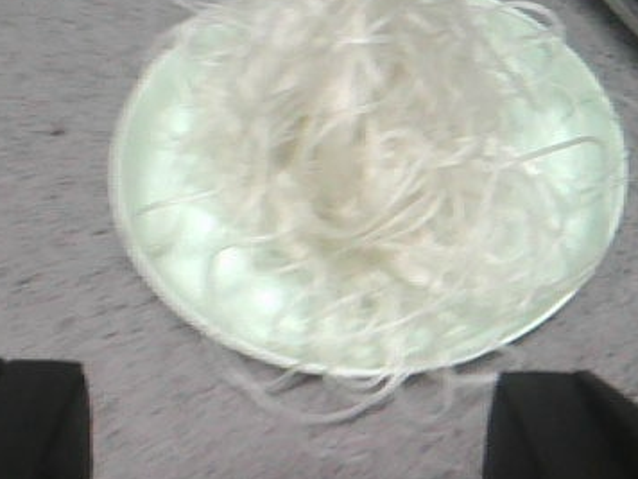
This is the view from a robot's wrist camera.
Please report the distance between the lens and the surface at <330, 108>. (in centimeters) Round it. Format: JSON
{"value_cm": 27}
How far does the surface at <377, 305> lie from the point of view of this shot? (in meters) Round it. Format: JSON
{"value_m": 0.29}
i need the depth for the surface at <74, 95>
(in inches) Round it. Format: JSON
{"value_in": 14}
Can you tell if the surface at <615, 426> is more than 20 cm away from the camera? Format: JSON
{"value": false}
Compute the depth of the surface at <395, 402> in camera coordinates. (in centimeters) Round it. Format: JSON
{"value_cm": 28}
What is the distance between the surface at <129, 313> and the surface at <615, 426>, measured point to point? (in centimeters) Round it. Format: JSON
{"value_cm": 23}
